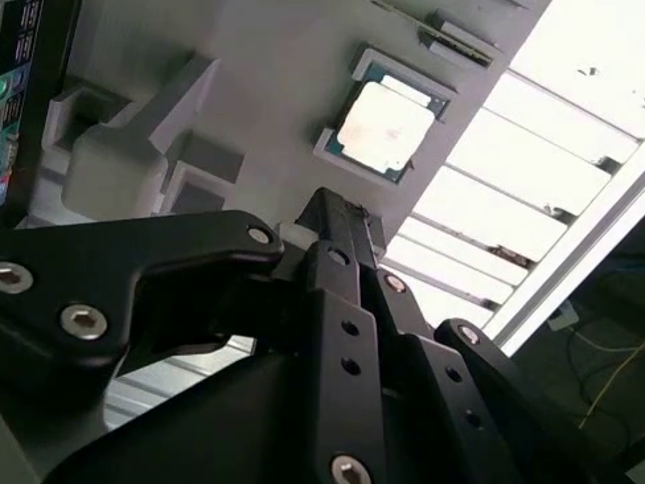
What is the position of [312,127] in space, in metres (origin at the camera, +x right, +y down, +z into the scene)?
(-0.006, -0.066, 0.301)

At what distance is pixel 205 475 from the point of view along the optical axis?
0.204 feet

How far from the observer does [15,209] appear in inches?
12.37

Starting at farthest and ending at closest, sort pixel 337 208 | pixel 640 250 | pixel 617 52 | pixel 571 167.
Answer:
pixel 640 250 → pixel 571 167 → pixel 617 52 → pixel 337 208

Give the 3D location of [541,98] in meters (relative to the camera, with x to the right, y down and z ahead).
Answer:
(0.124, -0.081, 0.302)

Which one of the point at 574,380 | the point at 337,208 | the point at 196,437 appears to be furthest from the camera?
the point at 574,380

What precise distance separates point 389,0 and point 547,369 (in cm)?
145.6

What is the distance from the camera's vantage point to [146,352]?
0.317ft

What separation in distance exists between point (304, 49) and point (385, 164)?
3.02 inches

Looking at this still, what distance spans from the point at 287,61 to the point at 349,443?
250 millimetres

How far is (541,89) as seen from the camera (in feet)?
0.982

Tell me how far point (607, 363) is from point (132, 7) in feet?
5.180

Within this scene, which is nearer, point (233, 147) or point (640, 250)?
point (233, 147)

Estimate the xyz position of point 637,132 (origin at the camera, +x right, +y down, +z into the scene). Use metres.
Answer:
(0.184, -0.064, 0.312)

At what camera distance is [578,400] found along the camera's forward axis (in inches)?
61.53

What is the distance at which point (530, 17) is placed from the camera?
10.64 inches

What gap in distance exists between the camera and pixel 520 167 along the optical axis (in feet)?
1.059

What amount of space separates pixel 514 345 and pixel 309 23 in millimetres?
271

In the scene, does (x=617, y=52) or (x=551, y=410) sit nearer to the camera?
(x=551, y=410)

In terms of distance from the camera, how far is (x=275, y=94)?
0.292 metres

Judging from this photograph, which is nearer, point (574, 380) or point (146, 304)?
point (146, 304)

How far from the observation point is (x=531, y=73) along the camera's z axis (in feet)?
0.966

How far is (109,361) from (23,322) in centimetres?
1.2
